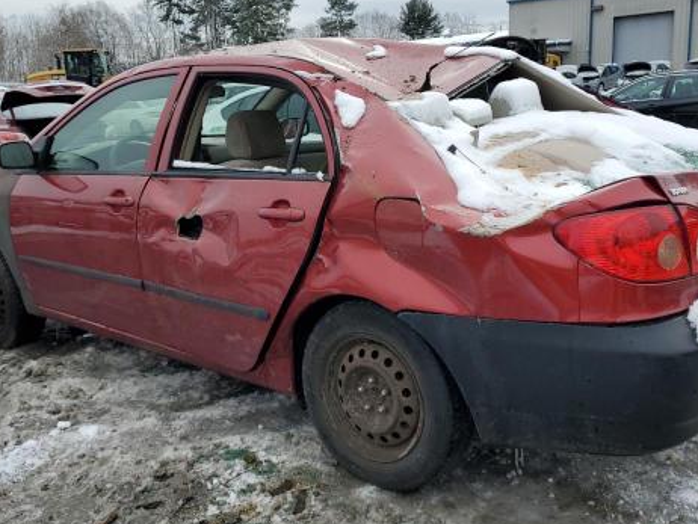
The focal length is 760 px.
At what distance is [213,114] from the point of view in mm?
3480

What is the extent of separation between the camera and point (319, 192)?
108 inches

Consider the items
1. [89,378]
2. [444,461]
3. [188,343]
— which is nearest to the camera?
[444,461]

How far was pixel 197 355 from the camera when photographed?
3312 millimetres

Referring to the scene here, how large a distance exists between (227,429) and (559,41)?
46217 millimetres

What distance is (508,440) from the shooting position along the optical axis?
243 centimetres

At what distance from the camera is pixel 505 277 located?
2.28 metres

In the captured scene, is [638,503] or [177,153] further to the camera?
[177,153]

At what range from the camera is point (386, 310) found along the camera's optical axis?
8.50ft

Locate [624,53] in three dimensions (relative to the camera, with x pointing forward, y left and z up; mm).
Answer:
(43311, -15928, 12044)

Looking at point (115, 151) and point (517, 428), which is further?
point (115, 151)

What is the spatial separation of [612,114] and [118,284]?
7.94ft

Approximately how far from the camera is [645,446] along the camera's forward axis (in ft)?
7.43

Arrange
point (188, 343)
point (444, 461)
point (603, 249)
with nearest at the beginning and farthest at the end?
point (603, 249)
point (444, 461)
point (188, 343)

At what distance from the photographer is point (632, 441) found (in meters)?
2.26

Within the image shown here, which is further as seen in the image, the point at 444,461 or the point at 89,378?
the point at 89,378

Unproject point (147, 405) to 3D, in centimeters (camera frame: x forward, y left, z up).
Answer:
(363, 95, -68)

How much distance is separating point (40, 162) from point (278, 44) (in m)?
1.44

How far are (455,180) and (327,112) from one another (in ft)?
2.07

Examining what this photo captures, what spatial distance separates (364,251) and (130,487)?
131 cm

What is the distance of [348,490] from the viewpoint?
112 inches

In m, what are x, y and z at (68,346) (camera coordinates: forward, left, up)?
(4.50, 1.64, -0.49)

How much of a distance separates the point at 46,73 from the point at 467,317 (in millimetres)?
37034
